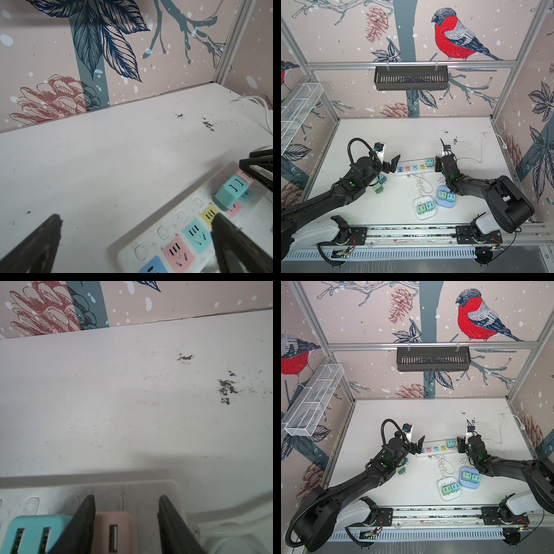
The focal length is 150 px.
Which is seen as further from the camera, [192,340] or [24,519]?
[192,340]

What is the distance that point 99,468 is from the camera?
0.190 metres

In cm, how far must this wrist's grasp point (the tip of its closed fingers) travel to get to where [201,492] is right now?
10.5

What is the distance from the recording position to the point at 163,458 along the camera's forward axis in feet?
0.623

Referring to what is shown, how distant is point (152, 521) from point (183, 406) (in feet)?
0.484

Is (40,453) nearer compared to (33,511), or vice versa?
(33,511)

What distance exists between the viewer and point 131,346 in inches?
12.95

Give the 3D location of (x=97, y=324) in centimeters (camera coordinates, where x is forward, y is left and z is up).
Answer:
(43.1, 11.3, 25.0)

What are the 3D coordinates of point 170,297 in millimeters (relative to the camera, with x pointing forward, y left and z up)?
(376, -81, 275)

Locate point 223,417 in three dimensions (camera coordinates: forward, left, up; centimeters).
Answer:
(21.3, -11.6, 0.1)

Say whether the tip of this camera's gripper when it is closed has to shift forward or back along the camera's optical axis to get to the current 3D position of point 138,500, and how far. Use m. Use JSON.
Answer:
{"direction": "forward", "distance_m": 0.044}

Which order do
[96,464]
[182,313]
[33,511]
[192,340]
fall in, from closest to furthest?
[33,511] < [96,464] < [192,340] < [182,313]

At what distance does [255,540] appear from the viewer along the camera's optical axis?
5.44 inches

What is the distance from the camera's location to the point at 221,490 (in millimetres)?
166

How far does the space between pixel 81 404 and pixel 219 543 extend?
0.236 metres

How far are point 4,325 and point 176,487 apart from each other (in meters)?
0.630

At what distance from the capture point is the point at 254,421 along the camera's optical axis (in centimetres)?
20.4

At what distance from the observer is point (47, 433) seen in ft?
0.748

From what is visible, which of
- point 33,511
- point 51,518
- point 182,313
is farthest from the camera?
point 182,313

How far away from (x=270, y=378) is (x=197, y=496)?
20.3 cm

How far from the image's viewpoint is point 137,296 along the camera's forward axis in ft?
1.239

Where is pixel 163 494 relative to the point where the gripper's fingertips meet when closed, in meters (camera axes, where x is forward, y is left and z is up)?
(0.045, -0.031, -0.015)

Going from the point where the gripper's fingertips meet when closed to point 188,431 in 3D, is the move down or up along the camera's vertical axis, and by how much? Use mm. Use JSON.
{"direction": "up", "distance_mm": 32}

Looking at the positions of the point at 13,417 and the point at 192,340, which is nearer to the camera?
the point at 13,417

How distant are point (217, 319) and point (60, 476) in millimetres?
418

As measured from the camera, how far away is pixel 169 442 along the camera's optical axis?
200 millimetres

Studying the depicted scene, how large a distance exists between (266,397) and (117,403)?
21.0 cm
